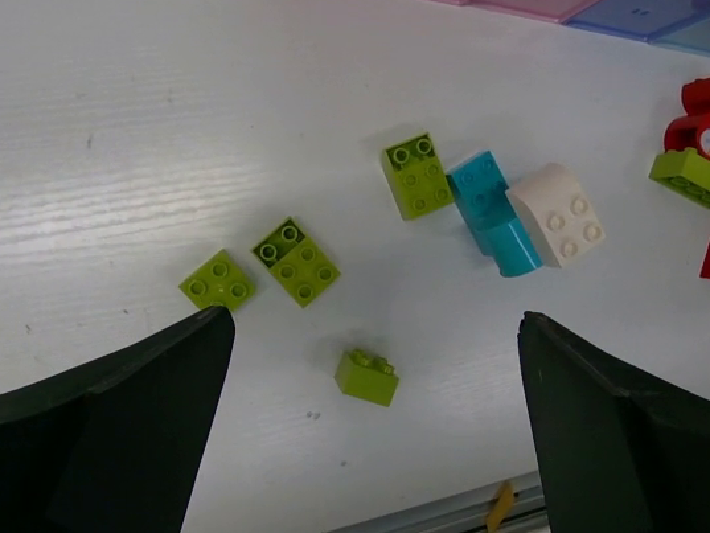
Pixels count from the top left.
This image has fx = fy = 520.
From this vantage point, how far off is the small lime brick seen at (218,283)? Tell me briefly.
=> It's roughly 11.7 inches from the lens.
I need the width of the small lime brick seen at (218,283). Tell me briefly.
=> That'd be about 1.3 inches.
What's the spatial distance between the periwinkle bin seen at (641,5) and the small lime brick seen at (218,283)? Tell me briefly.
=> Somewhere around 12.3 inches.
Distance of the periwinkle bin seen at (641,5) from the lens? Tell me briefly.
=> Close to 12.8 inches.
